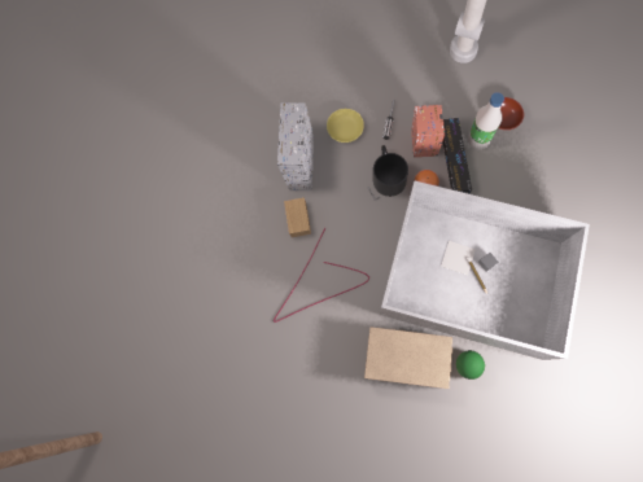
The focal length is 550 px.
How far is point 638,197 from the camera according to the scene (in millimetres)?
1366

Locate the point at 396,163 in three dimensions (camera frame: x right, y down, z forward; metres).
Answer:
(0.197, -0.203, 1.422)

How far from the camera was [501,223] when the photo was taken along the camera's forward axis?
134.6 centimetres

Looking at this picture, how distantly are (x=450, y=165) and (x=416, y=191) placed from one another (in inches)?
6.32

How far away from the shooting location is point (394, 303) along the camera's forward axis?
1361 millimetres

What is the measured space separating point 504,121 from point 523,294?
1.533ft

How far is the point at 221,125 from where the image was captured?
1519 millimetres

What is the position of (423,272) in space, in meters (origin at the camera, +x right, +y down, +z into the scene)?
(0.257, 0.078, 1.372)

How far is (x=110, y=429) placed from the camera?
4.466ft

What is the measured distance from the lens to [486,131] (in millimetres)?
1323

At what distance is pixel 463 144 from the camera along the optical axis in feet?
4.599

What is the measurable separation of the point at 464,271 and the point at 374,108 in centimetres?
50.6

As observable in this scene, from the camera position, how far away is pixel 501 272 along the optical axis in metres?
1.353

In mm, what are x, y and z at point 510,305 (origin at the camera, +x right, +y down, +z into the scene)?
(463, 156, 1334)

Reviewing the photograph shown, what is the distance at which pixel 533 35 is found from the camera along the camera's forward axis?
1.496 meters
